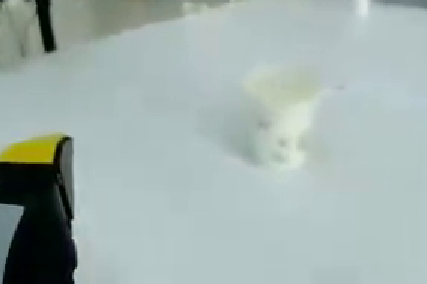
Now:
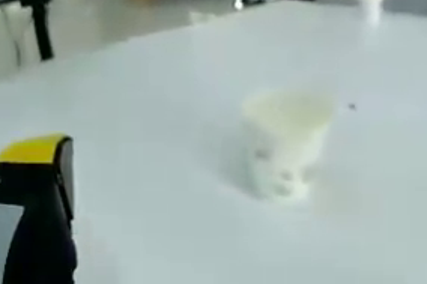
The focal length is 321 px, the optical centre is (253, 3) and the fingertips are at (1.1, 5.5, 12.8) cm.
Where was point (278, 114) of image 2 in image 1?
[276, 90]
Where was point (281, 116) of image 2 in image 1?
[279, 92]
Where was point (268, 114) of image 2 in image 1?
[267, 91]
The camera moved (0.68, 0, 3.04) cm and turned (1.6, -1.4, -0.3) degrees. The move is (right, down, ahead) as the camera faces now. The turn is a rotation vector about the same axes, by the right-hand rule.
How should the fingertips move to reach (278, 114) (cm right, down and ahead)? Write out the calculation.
Same point in image 1: (276, 90)
Lens distortion: too large to triangulate
Depth ≈ 25.0 cm
Right of the camera ≈ 2.1 cm
Down from the camera ≈ 9.1 cm
From the fingertips = (right, down, depth) − fingertips = (2.1, 9.1, 25.0) − (1.1, 5.5, 12.8) = (1.0, 3.6, 12.2) cm
Would closing now pinch that exact spot? no
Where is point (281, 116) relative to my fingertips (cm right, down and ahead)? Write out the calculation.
Same point in image 1: (279, 92)
Lens distortion: too large to triangulate
Depth ≈ 24.7 cm
Right of the camera ≈ 2.3 cm
Down from the camera ≈ 9.2 cm
From the fingertips = (right, down, depth) − fingertips = (2.3, 9.2, 24.7) − (1.1, 5.5, 12.8) = (1.2, 3.7, 11.9) cm
Would closing now pinch that exact spot? no
